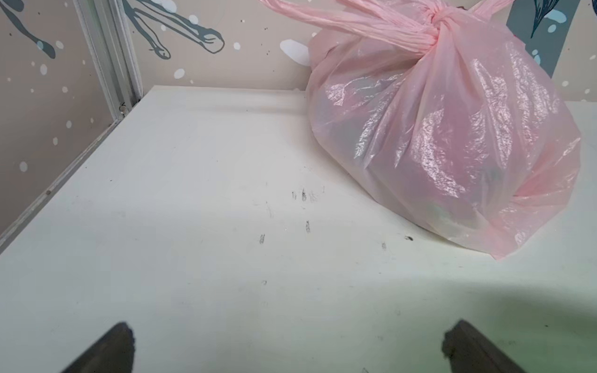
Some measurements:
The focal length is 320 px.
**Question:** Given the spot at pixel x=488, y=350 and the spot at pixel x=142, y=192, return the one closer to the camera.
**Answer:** the spot at pixel x=488, y=350

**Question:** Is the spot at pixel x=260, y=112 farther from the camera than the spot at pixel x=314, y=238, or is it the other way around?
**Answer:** the spot at pixel x=260, y=112

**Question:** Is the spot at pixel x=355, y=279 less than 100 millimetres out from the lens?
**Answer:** nope

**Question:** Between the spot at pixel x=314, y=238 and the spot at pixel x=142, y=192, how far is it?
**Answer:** about 170 millimetres

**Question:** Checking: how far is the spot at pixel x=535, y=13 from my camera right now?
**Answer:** about 415 millimetres

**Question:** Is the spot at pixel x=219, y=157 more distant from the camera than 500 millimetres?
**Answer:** nope

